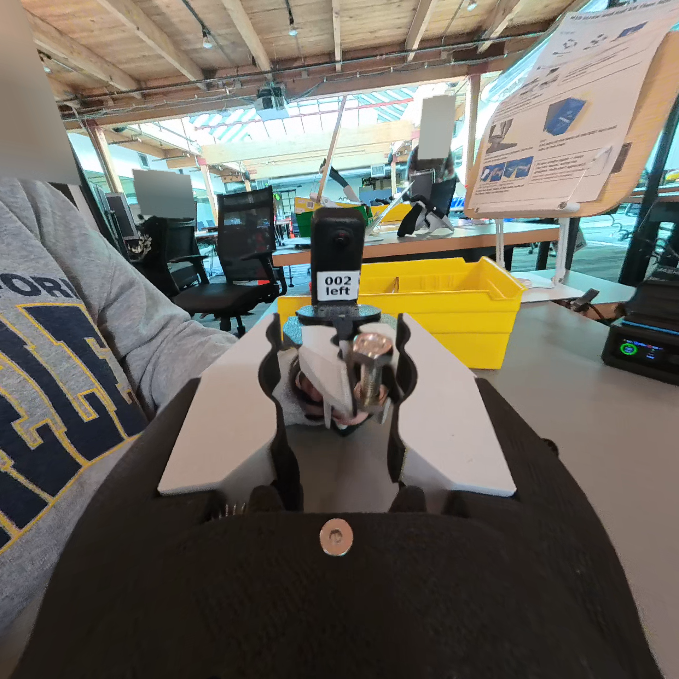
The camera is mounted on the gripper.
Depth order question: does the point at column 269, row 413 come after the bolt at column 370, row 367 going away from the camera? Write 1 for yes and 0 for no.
0
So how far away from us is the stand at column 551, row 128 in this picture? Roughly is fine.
Depth: 518 mm.
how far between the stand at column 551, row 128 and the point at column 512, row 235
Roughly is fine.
Somewhere around 239 mm.
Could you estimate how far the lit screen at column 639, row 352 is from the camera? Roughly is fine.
Roughly 303 mm.
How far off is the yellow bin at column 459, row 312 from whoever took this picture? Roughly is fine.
The camera is 318 mm from the yellow bin at column 459, row 312.
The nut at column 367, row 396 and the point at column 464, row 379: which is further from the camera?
The nut at column 367, row 396 lies farther out.
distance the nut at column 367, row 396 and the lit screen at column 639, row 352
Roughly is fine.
approx 351 mm
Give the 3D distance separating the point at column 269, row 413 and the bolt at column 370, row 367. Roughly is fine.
About 56 mm, straight-line.
